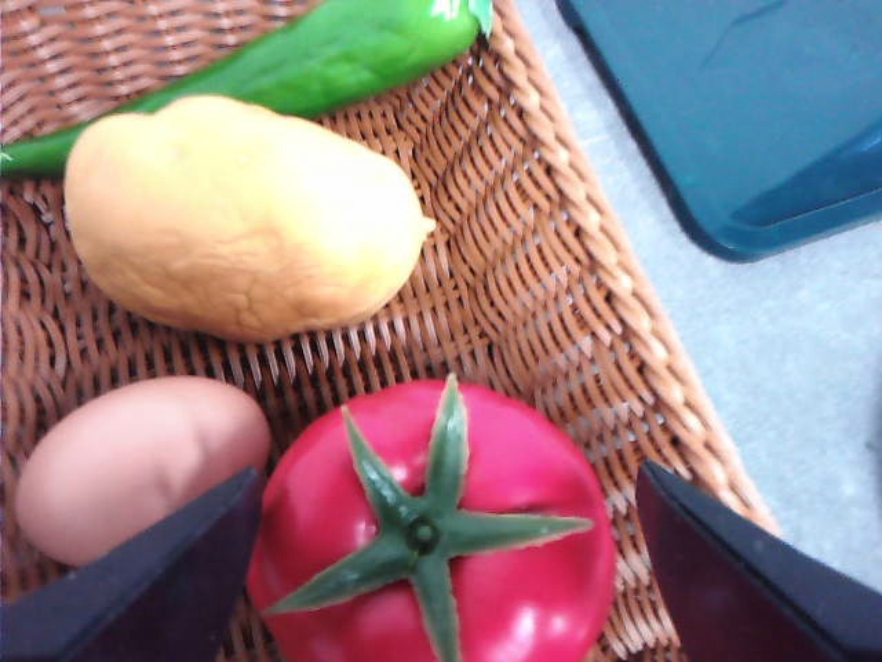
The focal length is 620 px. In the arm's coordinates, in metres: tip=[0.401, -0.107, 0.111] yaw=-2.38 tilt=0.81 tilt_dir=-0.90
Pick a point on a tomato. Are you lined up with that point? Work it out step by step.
Tomato: pixel (534, 600)
Going straight down, the gripper lands at: (454, 486)
Error right in the image ≈ 0.017 m
Error up in the image ≈ -0.020 m
Image right, in the arm's axes = (cos(yaw), sin(yaw)) = (cos(-2.38), sin(-2.38)) = (-0.724, -0.690)
Image up, in the arm's axes = (-sin(yaw), cos(yaw)) = (0.690, -0.724)
Move = error right × image right + error up × image up = 0.017 × (-0.724, -0.690) + (-0.020) × (0.690, -0.724) = (-0.026, 0.003) m
New position = tip + move = (0.401, -0.107) + (-0.026, 0.003) = (0.375, -0.104) m
Distance to move = √((-0.026)² + 0.003²) = 0.026 m
Lined up (within 0.02 m)? 0.026 ≥ 0.02, so no
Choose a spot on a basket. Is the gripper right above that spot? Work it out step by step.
Basket: pixel (528, 297)
Going straight down, the gripper lands at: (454, 486)
Error right in the image ≈ 0.028 m
Error up in the image ≈ 0.070 m
Image right, in the arm's axes = (cos(yaw), sin(yaw)) = (cos(-2.38), sin(-2.38)) = (-0.724, -0.690)
Image up, in the arm's axes = (-sin(yaw), cos(yaw)) = (0.690, -0.724)
Move = error right × image right + error up × image up = 0.028 × (-0.724, -0.690) + 0.070 × (0.690, -0.724) = (0.028, -0.070) m
New position = tip + move = (0.401, -0.107) + (0.028, -0.070) = (0.429, -0.177) m
Distance to move = √(0.028² + (-0.070)²) = 0.075 m
Lined up (within 0.02 m)? 0.075 ≥ 0.02, so no
